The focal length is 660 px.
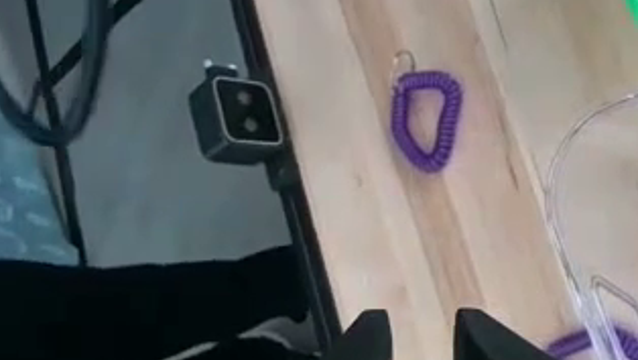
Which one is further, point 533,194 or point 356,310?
point 356,310

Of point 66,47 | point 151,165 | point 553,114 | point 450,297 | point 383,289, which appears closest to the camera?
point 553,114

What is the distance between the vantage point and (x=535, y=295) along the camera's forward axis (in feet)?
1.015

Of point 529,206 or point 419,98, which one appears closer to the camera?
point 529,206

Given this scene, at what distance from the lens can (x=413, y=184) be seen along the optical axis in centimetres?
36.0

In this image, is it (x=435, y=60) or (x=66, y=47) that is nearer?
(x=435, y=60)

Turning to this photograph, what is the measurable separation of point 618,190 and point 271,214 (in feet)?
4.332

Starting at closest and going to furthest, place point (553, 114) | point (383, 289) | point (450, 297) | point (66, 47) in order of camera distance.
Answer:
point (553, 114), point (450, 297), point (383, 289), point (66, 47)

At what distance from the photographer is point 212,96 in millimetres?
397

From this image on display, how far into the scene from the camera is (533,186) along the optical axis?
314 millimetres

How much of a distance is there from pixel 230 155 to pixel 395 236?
0.358ft

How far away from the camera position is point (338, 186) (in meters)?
0.396

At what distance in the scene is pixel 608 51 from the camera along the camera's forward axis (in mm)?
294

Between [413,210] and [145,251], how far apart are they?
1666 mm

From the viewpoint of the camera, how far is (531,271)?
312 mm

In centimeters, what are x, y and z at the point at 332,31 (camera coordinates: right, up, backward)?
(0.9, 8.8, -40.5)

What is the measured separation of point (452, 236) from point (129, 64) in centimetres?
183.1

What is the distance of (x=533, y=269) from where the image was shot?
0.311m

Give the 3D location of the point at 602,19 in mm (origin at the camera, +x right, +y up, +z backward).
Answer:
(129, 73, -297)

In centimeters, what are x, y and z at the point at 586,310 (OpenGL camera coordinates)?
(12.3, -6.0, -29.3)

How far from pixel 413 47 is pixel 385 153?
0.195ft

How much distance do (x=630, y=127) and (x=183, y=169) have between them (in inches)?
63.60

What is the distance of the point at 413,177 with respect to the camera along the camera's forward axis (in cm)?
36.1
